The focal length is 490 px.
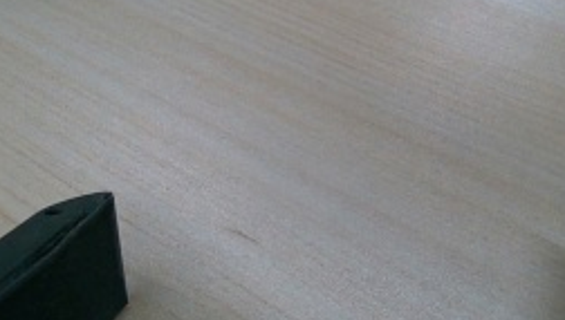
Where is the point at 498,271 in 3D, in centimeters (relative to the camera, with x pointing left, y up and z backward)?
(-4.5, -2.4, -9.9)

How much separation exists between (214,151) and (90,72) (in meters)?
0.042

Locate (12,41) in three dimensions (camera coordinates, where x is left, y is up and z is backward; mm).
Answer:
(73, 32, -138)

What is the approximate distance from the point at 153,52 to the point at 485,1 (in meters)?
0.094

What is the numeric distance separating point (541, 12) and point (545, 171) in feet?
0.172

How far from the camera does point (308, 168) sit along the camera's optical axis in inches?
4.47

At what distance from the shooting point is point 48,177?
116 millimetres

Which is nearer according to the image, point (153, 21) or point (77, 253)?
point (77, 253)

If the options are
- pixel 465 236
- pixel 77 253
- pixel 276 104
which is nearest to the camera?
pixel 77 253

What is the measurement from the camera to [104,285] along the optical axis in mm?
78

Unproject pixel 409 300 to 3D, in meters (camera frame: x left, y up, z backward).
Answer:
(-0.026, -0.029, -0.097)

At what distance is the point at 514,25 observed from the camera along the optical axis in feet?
0.435

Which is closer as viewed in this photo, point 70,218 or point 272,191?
point 70,218

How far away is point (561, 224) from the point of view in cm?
10.3

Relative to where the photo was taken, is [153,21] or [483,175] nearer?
[483,175]

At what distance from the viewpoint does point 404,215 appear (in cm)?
10.6

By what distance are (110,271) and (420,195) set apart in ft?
0.217

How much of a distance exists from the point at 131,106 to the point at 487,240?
0.091 metres

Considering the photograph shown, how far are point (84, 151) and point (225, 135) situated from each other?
0.110 ft

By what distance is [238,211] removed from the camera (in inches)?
4.29

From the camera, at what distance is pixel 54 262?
0.211 feet

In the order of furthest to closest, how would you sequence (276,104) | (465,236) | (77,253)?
1. (276,104)
2. (465,236)
3. (77,253)

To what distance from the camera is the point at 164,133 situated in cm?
12.0
